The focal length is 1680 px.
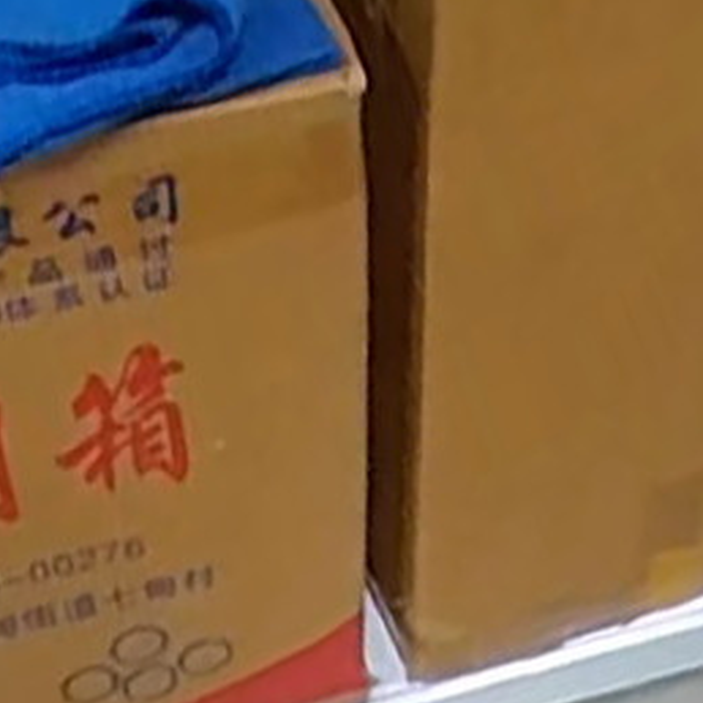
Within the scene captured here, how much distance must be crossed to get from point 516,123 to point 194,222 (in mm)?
151

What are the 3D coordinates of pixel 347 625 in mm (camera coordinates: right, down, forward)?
(-2, 151, 946)

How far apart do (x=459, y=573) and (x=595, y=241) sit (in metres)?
0.235

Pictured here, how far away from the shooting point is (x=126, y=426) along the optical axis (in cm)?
77.1

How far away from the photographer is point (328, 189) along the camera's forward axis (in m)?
0.705

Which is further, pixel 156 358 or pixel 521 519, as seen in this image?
pixel 521 519

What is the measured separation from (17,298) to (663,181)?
306mm

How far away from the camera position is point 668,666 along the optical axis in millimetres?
1077

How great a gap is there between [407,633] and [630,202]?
306mm

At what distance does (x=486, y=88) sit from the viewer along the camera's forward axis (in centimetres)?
71.3

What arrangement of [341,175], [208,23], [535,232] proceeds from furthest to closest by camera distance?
[535,232] > [341,175] > [208,23]

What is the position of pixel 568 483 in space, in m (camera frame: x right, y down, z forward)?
(0.118, 0.071, 0.927)

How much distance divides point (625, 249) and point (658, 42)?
11.8cm

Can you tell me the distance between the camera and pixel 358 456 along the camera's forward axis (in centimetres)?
84.3

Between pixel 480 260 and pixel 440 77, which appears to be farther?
pixel 480 260

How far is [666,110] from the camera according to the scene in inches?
30.05

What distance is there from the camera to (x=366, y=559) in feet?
3.012

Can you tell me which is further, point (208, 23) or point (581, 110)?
point (581, 110)

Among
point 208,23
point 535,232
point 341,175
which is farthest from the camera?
point 535,232

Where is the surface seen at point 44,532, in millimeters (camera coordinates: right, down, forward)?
(-145, 85, 802)

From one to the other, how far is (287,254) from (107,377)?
0.098 metres

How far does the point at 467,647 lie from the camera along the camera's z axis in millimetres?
993

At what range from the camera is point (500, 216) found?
2.535 feet
